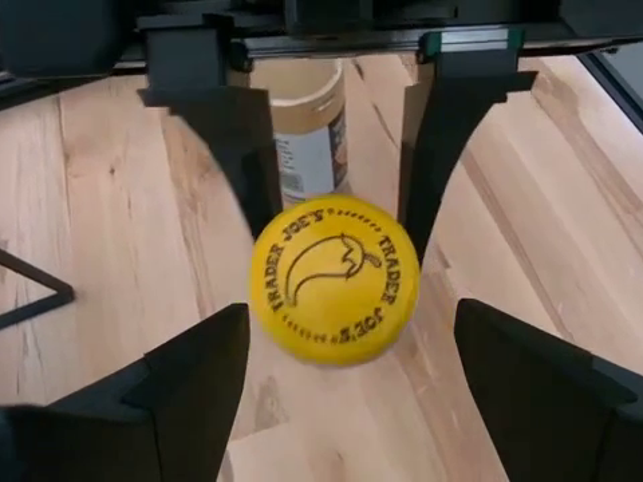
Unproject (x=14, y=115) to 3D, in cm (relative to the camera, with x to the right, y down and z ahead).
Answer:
(-29.3, -11.9, 41.0)

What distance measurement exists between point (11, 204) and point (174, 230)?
15.2cm

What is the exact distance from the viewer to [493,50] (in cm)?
12.2

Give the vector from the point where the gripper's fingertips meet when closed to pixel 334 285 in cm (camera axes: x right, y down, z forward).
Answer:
(-0.6, -0.8, 0.8)

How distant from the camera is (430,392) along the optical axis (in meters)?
0.27

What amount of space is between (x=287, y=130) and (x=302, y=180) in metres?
0.05

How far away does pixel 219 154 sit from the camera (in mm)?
139

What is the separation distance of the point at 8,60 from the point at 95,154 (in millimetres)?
286

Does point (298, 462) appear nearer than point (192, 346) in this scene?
No

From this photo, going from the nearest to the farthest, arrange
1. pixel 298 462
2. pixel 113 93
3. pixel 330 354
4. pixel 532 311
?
pixel 330 354
pixel 298 462
pixel 532 311
pixel 113 93

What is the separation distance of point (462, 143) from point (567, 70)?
31.7 cm

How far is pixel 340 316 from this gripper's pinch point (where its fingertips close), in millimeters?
7

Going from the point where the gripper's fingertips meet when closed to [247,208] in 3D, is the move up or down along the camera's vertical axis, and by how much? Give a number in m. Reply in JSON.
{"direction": "up", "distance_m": 0.031}

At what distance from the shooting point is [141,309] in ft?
1.02

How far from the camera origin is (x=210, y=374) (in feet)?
0.25

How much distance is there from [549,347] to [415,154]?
7.5cm

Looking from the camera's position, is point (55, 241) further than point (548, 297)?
Yes

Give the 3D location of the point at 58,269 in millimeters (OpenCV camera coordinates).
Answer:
(-204, 22, 332)

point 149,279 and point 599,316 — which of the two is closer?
point 599,316

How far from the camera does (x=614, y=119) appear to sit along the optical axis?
0.35m

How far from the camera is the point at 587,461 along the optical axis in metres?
0.06

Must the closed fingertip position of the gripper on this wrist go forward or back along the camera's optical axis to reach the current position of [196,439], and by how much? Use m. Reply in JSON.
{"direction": "back", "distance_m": 0.039}

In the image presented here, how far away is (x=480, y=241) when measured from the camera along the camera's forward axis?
0.31m

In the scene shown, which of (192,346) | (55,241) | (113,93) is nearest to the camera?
(192,346)

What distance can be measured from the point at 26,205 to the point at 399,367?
33.0 cm

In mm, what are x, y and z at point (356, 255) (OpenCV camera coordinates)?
(10, 4, 119)

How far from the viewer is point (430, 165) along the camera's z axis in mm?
136
